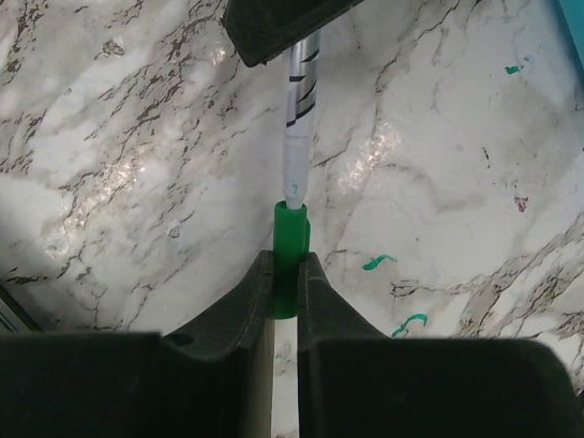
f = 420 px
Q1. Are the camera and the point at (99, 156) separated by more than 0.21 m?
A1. No

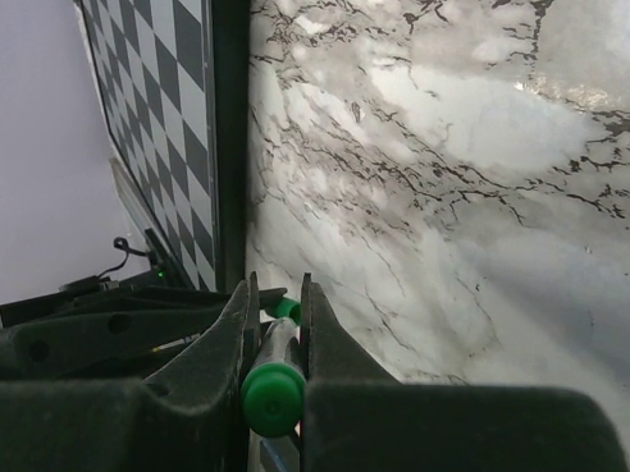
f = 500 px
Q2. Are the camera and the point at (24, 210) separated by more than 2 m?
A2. No

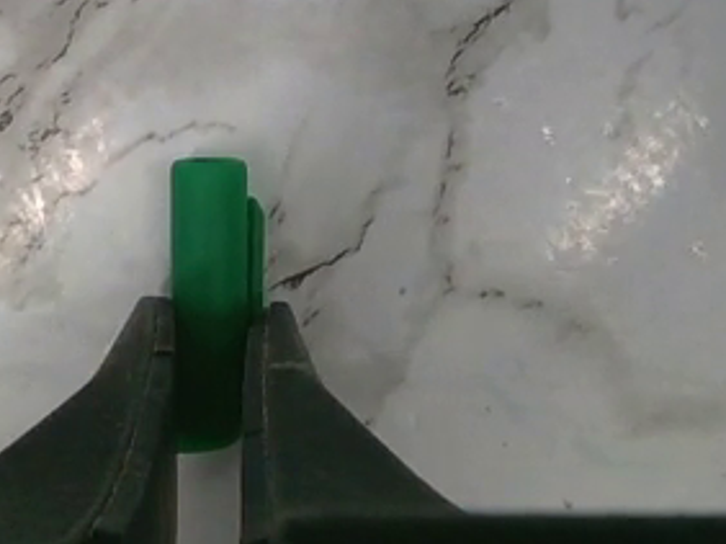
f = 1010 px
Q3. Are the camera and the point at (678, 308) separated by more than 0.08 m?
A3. Yes

